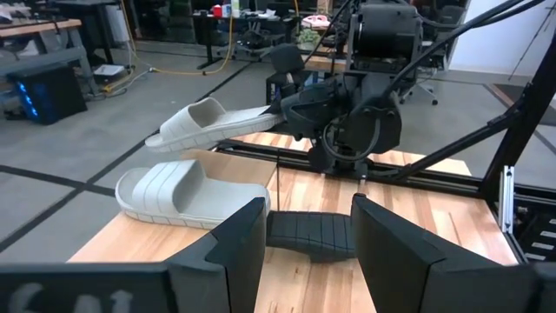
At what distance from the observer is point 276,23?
170.96 inches

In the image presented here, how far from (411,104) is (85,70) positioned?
4.050 m

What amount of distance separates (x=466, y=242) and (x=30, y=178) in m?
2.749

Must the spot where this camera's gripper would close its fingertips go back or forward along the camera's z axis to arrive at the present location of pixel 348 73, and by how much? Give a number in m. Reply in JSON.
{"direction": "forward", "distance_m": 0.219}

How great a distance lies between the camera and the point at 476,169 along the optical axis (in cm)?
232.4

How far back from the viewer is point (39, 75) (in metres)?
2.665

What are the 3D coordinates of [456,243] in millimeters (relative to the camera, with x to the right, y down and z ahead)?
(375, 178, 595)

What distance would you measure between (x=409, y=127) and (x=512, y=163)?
254.2cm

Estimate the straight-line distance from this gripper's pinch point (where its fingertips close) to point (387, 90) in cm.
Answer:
22.1

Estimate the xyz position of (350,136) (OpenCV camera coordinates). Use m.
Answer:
(0.079, -0.026, 0.317)

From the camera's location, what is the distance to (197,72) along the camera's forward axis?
445.4 cm

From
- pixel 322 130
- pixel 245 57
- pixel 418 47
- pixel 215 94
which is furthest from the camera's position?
pixel 245 57

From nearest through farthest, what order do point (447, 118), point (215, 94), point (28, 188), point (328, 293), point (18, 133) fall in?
point (328, 293)
point (28, 188)
point (18, 133)
point (447, 118)
point (215, 94)

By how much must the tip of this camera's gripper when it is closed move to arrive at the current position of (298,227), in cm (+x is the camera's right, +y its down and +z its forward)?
(2.3, 11.0, 42.7)

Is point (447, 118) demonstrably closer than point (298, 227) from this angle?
No

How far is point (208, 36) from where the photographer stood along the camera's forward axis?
15.322 feet

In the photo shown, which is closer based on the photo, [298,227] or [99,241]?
[99,241]

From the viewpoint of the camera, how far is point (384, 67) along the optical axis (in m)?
0.321

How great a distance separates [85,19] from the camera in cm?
352.1

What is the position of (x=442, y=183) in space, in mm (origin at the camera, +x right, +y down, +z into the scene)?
(435, 64, 751)

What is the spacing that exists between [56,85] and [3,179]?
1173 millimetres

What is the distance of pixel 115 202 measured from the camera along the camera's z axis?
1.921 metres

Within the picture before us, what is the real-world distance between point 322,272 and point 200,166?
0.978ft

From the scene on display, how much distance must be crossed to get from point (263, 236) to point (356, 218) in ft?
0.108

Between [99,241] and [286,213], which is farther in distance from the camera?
[286,213]

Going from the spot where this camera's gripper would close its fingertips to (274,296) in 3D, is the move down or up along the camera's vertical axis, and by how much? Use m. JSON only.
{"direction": "down", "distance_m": 0.218}

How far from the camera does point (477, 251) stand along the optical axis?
57.6 centimetres
